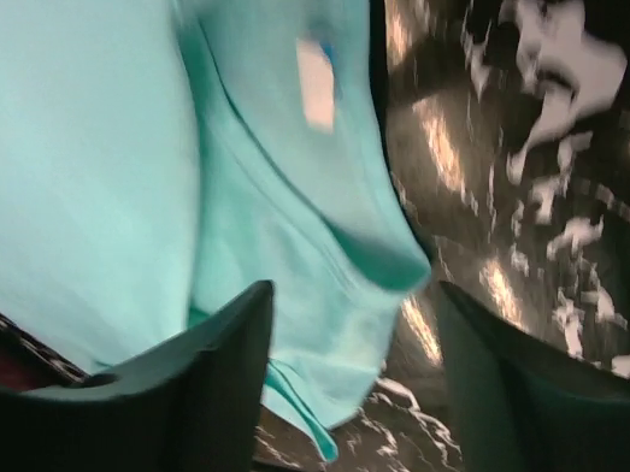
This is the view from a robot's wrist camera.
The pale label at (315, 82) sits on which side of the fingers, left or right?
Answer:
left
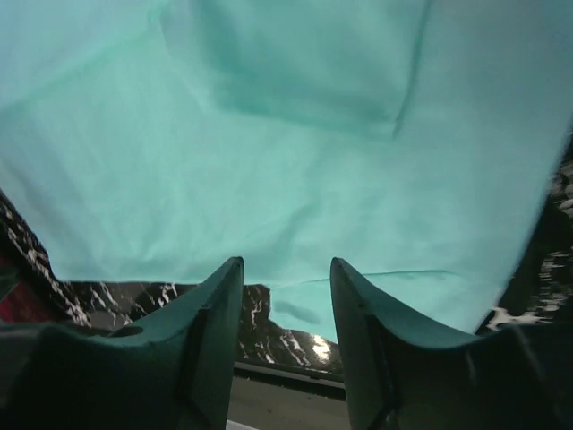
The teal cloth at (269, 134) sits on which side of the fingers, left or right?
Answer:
left
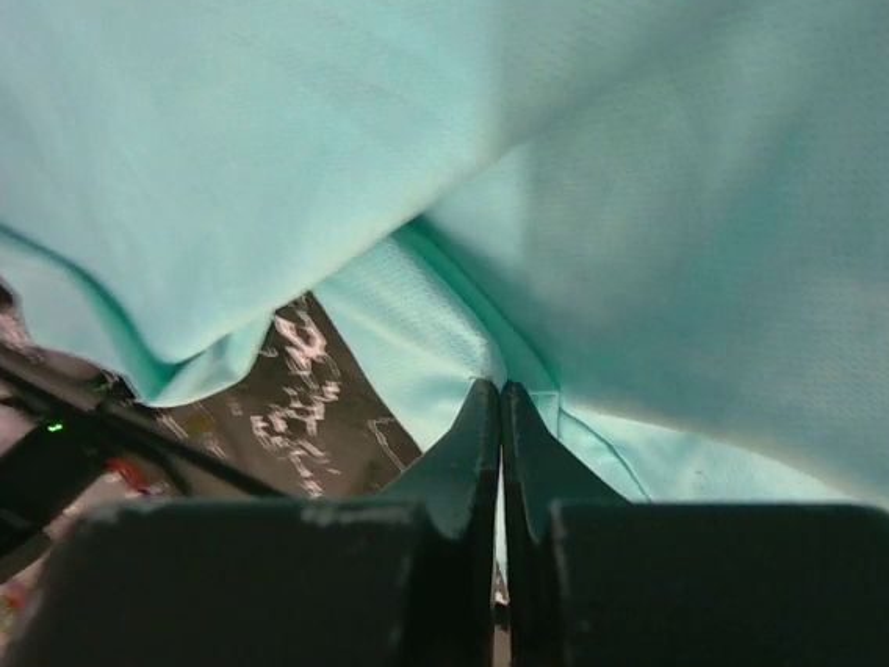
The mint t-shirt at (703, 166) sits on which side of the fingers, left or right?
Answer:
right
